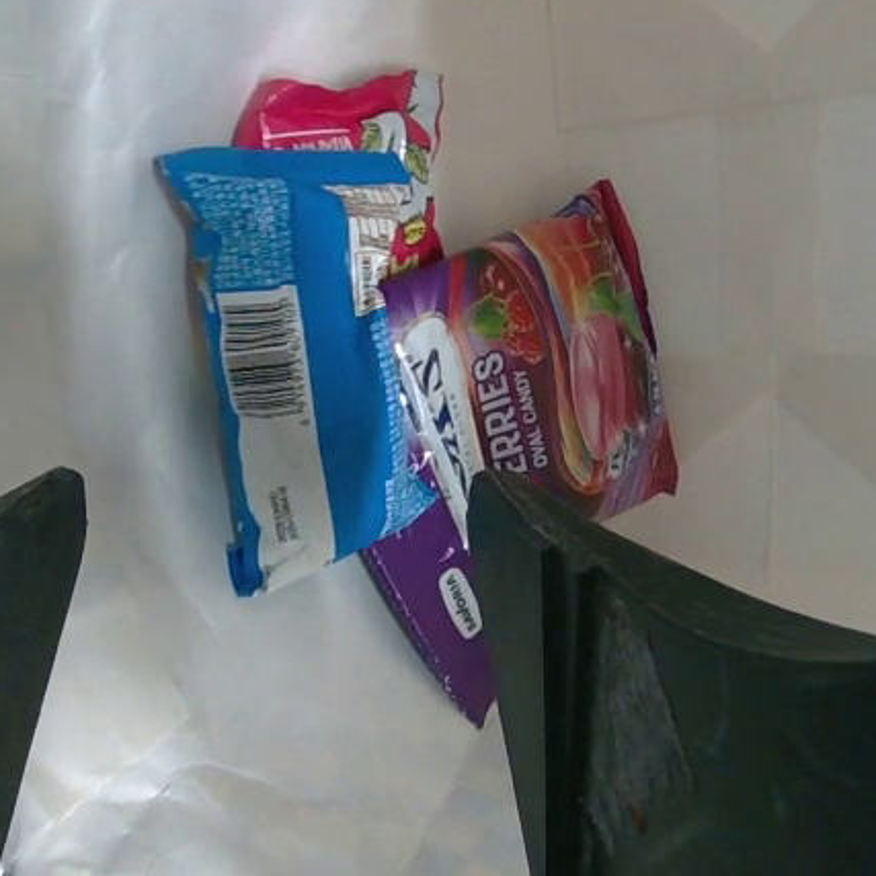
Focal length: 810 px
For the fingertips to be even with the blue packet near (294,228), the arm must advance 6.8 cm.
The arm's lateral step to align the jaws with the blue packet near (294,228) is 0.3 cm right.
